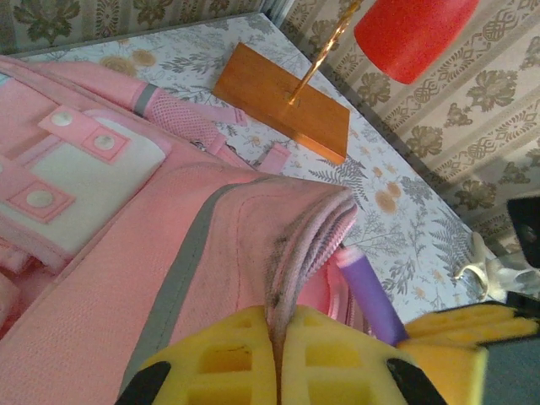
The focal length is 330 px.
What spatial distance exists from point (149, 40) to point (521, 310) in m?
0.48

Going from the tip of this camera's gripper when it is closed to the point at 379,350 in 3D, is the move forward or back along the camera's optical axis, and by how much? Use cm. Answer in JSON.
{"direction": "back", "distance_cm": 2.8}

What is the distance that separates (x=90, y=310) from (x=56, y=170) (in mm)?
93

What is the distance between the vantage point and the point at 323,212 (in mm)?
94

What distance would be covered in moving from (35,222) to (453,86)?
0.61 m

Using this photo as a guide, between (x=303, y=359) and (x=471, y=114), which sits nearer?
(x=303, y=359)

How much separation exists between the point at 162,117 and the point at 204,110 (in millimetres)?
117

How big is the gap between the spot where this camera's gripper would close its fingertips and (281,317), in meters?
0.02

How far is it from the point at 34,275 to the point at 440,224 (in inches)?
21.96

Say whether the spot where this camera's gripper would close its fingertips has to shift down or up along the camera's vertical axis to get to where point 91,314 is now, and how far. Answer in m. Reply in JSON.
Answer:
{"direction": "down", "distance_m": 0.026}

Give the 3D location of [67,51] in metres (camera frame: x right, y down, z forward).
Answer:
(-0.230, -0.170, 0.364)

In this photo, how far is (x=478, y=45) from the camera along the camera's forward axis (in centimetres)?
50.6

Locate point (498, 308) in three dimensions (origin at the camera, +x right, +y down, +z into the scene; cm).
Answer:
(12.4, 5.8, 17.8)

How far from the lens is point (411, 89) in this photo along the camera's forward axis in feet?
1.96

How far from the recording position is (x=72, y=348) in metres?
0.17

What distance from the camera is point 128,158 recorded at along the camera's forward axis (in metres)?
0.24

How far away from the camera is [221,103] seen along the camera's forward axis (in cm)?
44.1

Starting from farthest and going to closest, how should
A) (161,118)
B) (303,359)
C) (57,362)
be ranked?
(161,118), (57,362), (303,359)

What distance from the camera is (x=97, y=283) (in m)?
0.19

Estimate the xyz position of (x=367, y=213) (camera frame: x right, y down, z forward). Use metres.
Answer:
(0.137, 0.016, 0.474)

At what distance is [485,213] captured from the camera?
0.63m

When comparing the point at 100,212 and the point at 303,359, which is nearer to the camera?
the point at 303,359

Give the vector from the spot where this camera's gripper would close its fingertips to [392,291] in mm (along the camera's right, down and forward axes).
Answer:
(153, 80, 330)

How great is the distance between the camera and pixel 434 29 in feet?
0.93

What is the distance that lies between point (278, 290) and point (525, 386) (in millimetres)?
125

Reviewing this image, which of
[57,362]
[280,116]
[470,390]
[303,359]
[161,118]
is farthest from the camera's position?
[280,116]

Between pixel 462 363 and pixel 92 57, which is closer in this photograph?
pixel 462 363
